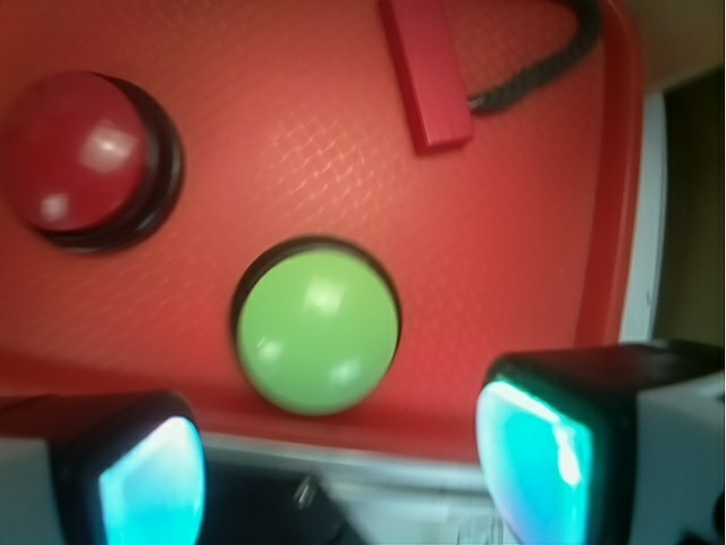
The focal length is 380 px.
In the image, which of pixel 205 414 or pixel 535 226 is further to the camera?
pixel 535 226

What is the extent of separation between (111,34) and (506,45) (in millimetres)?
219

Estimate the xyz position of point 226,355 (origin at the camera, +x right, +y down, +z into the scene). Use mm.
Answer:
(-61, 40, 193)

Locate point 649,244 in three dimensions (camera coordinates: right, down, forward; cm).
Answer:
(19.8, -2.2, 22.9)

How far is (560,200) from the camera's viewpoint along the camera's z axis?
0.703 feet

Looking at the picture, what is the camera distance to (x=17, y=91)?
17.8 cm

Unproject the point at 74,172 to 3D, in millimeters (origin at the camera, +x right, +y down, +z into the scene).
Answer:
(-116, -45, 153)

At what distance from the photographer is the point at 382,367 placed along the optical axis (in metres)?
0.168

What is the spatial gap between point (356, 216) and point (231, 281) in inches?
2.89

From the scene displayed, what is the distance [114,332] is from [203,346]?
0.152ft

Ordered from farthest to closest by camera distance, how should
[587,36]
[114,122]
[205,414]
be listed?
[587,36] > [205,414] > [114,122]

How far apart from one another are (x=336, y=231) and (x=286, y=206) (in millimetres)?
29

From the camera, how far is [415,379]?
0.671 ft

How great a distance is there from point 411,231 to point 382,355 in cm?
7.2

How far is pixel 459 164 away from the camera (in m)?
0.205

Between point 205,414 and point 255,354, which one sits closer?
point 255,354

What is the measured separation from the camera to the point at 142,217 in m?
0.174

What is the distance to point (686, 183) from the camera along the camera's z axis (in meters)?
0.224

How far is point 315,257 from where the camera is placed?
0.542 ft

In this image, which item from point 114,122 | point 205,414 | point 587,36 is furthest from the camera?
point 587,36

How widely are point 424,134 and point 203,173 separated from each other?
115 mm

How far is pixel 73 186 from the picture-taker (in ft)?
0.504

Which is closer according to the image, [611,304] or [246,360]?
[246,360]
